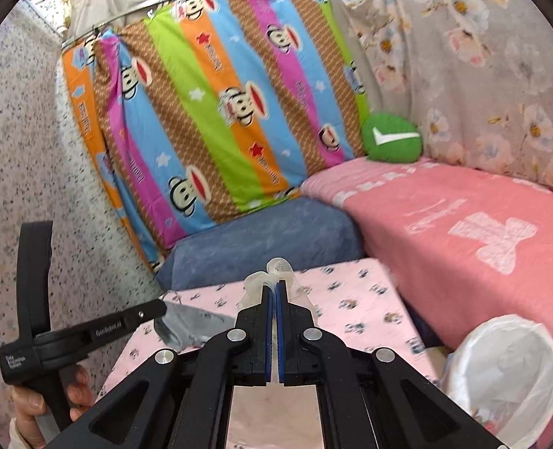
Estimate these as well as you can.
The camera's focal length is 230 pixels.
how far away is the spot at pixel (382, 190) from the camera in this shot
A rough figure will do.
It's roughly 82 cm from the lens.
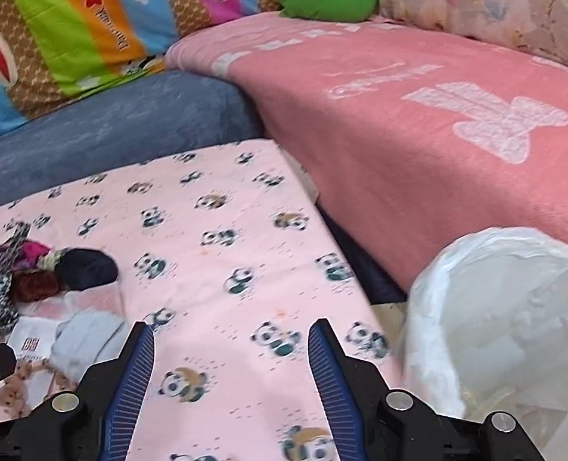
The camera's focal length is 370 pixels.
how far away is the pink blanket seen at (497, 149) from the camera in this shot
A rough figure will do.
It's roughly 39 cm from the lens.
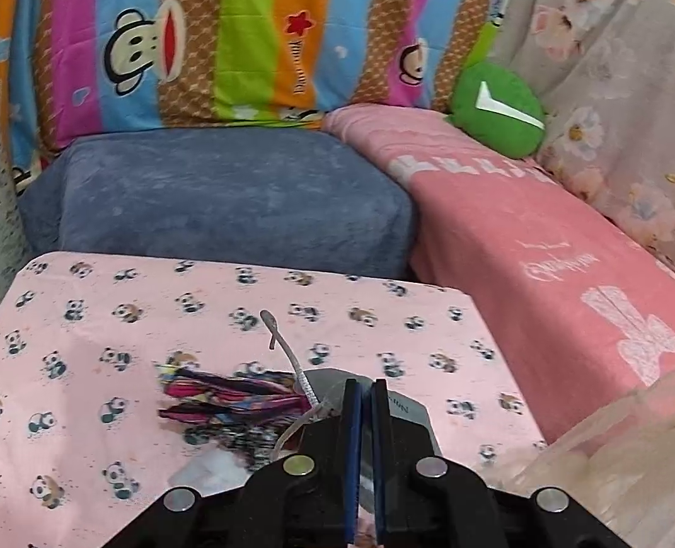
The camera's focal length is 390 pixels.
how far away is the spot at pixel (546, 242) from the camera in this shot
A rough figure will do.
It's roughly 73 cm from the lens.
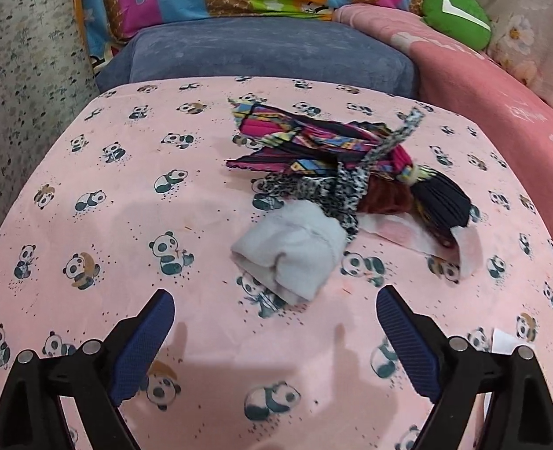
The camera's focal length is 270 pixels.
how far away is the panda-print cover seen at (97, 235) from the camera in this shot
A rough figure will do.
It's roughly 19 cm from the lens.
